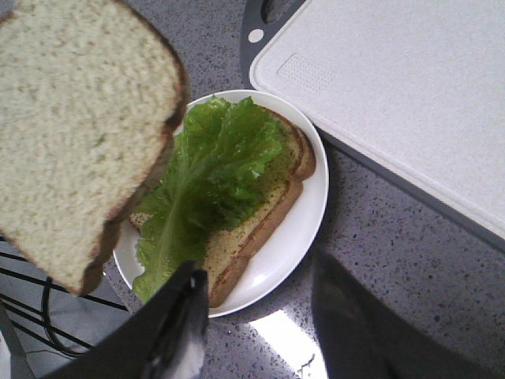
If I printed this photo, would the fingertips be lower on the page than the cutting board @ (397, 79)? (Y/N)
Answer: Y
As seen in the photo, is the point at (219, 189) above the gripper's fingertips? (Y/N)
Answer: Y
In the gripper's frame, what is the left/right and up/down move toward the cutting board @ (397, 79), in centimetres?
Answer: 10.5 cm to the right, then 3.9 cm up
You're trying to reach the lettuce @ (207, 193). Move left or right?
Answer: Left
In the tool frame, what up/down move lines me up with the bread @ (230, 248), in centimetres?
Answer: 6.7 cm down
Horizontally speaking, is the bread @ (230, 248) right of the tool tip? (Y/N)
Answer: N
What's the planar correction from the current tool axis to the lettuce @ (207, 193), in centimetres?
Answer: 3.4 cm to the left, then 3.4 cm down
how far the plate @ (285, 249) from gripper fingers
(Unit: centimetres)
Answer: 15.1 cm
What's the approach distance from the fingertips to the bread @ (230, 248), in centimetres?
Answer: 13.6 cm
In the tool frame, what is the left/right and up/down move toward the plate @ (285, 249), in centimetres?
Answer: 2.0 cm to the right, then 6.6 cm down
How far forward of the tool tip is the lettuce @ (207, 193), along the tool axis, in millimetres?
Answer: 157 mm
